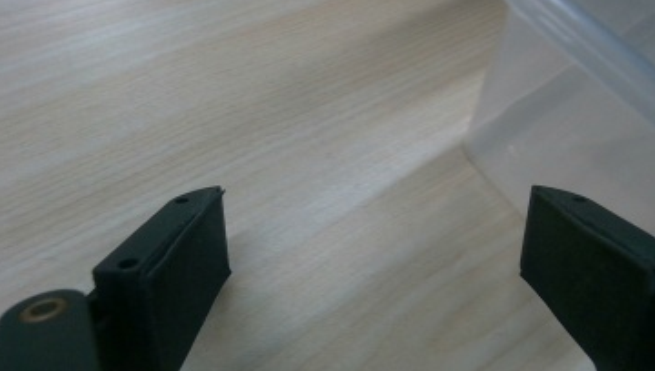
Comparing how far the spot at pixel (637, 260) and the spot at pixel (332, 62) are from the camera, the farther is the spot at pixel (332, 62).
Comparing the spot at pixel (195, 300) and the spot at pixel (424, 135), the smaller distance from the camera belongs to the spot at pixel (195, 300).
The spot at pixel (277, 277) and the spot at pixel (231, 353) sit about 2.2 centimetres from each other.
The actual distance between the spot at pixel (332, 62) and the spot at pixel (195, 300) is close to 10.1 centimetres.
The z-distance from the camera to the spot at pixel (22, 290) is 10.5 centimetres.
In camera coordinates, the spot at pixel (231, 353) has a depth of 10.2 centimetres.
